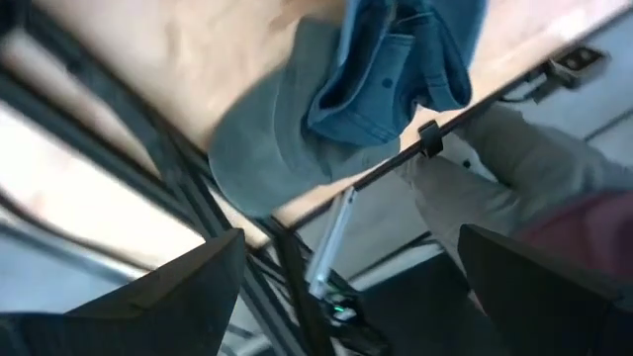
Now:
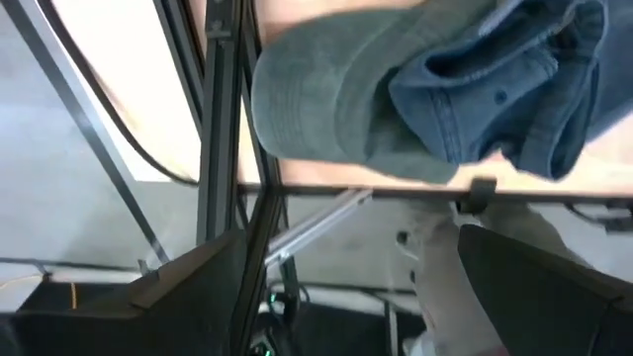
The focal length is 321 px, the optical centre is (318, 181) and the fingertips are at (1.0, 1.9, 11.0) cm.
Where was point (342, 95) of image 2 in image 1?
[282, 150]
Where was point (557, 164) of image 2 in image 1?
[459, 93]
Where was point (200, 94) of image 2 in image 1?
[182, 209]
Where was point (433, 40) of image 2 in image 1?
[315, 83]
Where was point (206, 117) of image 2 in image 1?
[194, 219]
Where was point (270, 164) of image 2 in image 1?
[268, 222]
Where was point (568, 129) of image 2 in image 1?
[448, 66]
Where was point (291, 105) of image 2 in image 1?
[253, 177]
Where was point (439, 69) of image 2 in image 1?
[332, 103]
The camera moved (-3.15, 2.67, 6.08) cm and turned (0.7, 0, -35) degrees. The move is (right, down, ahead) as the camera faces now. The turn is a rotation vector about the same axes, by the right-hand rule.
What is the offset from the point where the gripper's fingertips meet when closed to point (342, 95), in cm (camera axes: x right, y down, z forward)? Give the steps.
Match in image 1: (282, 150)
Lens distortion: small
With the camera's turn undone = (282, 150) rotated by (-0.7, 0, 35) degrees = (305, 139)
Shift in y = 139 - 95 = 44 px
Pixels from centre = 139 - 181 = -42 px
Depth = (focal length · move down - pixels from centre · move ahead) / shift = (321 · 2.67 - (-42) · 6.08) / 44 = (857.07 - (-255.36)) / 44 = 1112.43 / 44 = 25.3 cm
Right of the camera = (x - centre x) · depth / focal length = (342 - 318) · 25.3 / 321 = 1.9 cm
Down from the camera = (y - centre y) · depth / focal length = (95 - 181) · 25.3 / 321 = -6.8 cm
Offset = (right, down, depth) - fingertips = (1.9, -6.8, 25.3) - (1.0, 1.9, 11.0) = (0.9, -8.7, 14.3) cm
Between the fingers? no
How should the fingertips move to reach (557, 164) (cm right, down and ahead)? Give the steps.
Match in image 1: (459, 93)
Lens distortion: small
With the camera's turn undone = (459, 93) rotated by (-0.7, 0, 35) degrees = (483, 193)
Shift in x = 483 - 557 = -74 px
Pixels from centre = 483 - 318 = 165 px
Depth = (focal length · move right - pixels from centre · move ahead) / shift = (321 · (-3.15) - 165 · 6.08) / (-74) = (-1011.15 - 1003.2) / (-74) = -2014.35 / (-74) = 27.2 cm
Right of the camera ≈ 20.5 cm
Down from the camera ≈ -1.4 cm
Offset = (right, down, depth) - fingertips = (20.5, -1.4, 27.2) - (1.0, 1.9, 11.0) = (19.5, -3.3, 16.2) cm
Between the fingers? no
